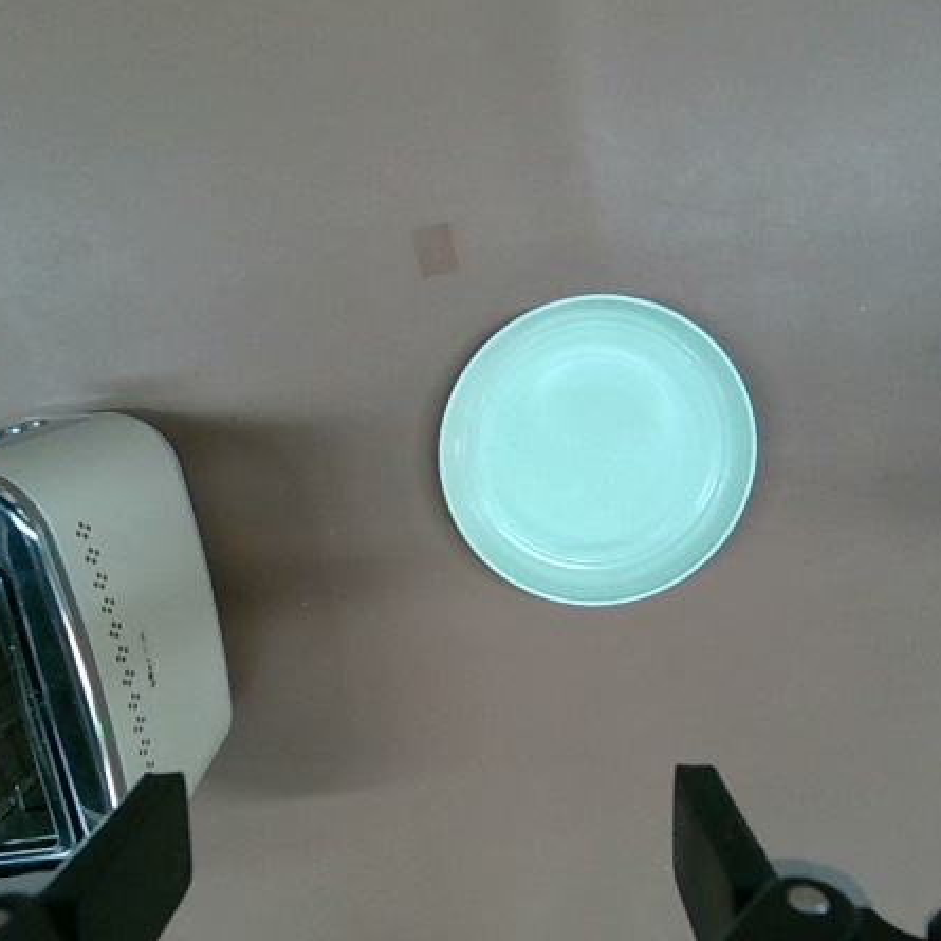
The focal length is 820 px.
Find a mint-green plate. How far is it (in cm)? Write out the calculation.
Location: (597, 434)
Edge pixels: (440, 449), (755, 449)
Apparent span = 755 − 440 = 315 px
Physical span ≈ 19.9 cm
Distance = focal length × physical span ÷ apparent span = 820 × 19.9 ÷ 315 = 51.8 cm
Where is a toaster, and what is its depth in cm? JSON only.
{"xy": [28, 557], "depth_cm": 36.3}
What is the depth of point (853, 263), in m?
0.510
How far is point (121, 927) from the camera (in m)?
0.122
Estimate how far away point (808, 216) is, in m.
0.503
